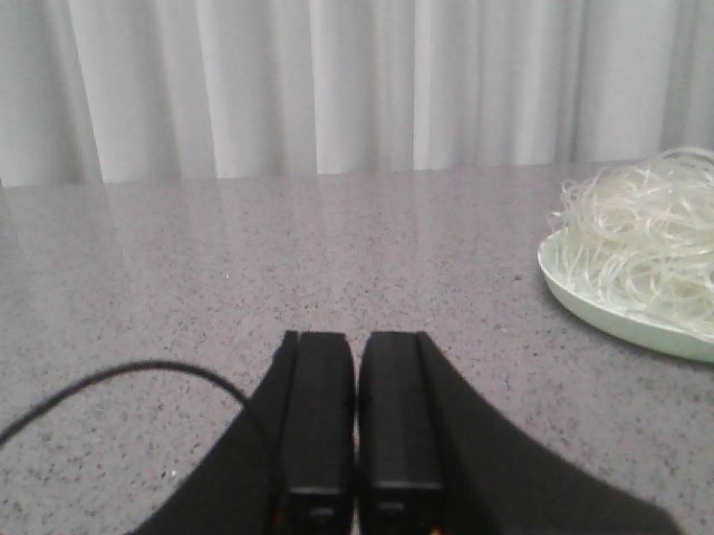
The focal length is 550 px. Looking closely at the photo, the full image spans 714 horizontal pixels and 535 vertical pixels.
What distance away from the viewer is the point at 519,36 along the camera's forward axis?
661 mm

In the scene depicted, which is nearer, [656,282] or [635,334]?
[635,334]

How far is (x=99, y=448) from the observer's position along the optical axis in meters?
0.244

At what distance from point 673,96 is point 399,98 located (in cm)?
34.2

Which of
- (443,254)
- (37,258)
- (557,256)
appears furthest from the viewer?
(37,258)

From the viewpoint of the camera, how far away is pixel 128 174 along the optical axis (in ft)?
2.416

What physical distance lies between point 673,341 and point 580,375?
49 mm

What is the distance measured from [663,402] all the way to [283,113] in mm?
576

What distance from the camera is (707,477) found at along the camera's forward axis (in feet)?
0.689

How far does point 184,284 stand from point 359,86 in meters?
0.389

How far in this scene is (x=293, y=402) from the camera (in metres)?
0.090

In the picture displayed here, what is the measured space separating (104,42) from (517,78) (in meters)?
0.506

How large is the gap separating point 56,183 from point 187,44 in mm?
265

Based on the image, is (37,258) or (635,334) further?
(37,258)

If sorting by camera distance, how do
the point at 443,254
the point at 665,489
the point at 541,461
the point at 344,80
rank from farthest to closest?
the point at 344,80 → the point at 443,254 → the point at 665,489 → the point at 541,461

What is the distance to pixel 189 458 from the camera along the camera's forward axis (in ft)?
0.771

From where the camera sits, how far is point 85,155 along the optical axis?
2.464ft

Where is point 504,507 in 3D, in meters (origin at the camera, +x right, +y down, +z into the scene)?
(0.016, 0.029, 0.061)

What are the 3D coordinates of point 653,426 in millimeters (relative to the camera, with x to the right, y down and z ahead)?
(128, 79, 238)

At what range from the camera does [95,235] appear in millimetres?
526

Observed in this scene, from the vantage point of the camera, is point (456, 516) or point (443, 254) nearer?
point (456, 516)

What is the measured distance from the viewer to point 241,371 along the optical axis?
0.966 ft

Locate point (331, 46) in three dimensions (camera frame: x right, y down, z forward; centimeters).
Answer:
(-3.2, -23.8, 66.5)
